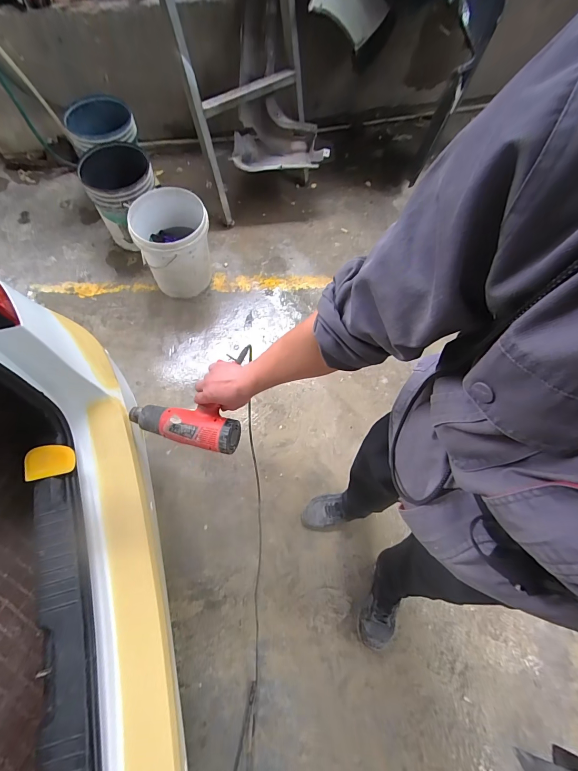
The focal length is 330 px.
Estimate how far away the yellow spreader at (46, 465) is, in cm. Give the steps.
Opposite edges: (23, 467), (75, 455)
Real span ≈ 10.6 cm
Apparent span = √((75 − 23)² + (467 − 455)²) = 53 px
Distance = focal length × real span / apparent span = 330 × 10.6 / 53 = 66.0 cm
